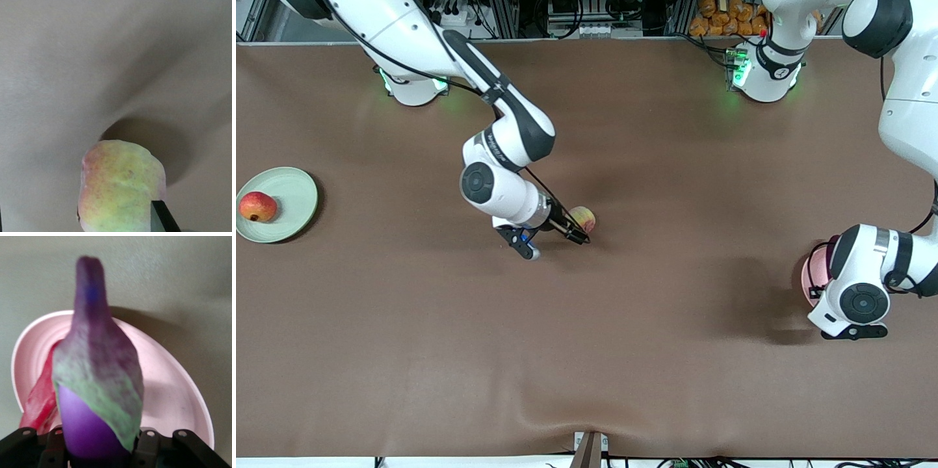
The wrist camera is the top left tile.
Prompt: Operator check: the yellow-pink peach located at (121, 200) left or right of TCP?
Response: right

